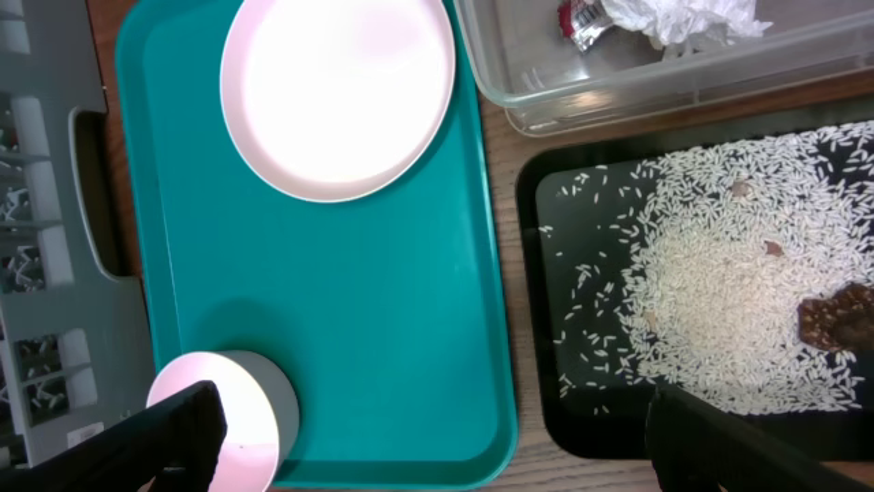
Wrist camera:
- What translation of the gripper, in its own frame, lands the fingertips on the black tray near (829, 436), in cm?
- Right 23.5 centimeters; down 14.1 centimeters; forward 12.0 centimeters.
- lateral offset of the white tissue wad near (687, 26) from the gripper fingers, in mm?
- Right 126 millimeters.
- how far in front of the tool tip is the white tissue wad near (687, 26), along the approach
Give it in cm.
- 17.4 centimeters.
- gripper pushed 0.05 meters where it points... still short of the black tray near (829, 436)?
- Yep.
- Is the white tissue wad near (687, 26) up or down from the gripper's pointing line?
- Up.
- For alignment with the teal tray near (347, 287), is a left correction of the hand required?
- Yep.
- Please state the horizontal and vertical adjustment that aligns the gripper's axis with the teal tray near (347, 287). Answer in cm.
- Left 6.8 centimeters; down 10.2 centimeters.
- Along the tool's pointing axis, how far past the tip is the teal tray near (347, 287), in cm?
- 22.6 centimeters.
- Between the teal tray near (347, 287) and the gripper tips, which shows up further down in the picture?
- The gripper tips.
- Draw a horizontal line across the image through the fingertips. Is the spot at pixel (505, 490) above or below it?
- Below.
